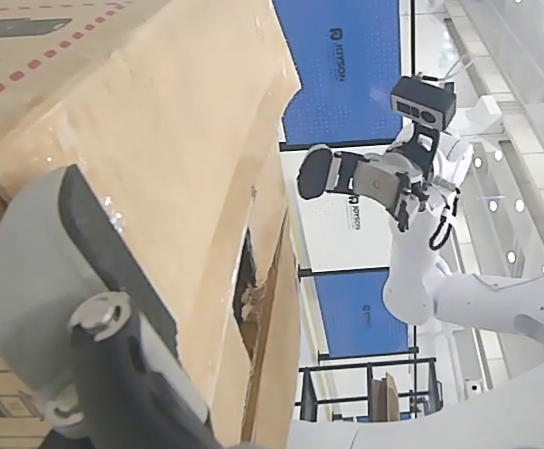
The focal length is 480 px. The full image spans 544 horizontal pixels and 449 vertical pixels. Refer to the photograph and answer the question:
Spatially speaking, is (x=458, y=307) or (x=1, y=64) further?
(x=458, y=307)

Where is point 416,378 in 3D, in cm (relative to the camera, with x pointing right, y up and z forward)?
(119.1, -130.1, 398.1)

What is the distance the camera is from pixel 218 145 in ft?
0.717

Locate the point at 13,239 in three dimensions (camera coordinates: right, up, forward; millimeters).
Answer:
(-45, -2, 97)

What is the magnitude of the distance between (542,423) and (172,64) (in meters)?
0.526

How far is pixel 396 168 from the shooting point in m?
0.508

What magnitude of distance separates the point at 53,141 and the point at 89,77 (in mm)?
26

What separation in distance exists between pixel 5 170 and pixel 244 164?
0.477 ft

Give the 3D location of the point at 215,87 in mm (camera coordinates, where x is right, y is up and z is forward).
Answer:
(-26, 62, 223)

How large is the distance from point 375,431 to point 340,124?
3108mm

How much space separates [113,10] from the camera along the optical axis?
18.9 cm

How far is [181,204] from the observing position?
181 millimetres

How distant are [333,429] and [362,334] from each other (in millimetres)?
3933

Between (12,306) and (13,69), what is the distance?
0.267ft

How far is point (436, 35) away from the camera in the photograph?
629.5cm

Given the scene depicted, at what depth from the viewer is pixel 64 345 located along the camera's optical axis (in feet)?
0.303

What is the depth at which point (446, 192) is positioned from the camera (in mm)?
559

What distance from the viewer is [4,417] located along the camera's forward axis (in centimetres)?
15.7

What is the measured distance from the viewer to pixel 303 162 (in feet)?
1.623
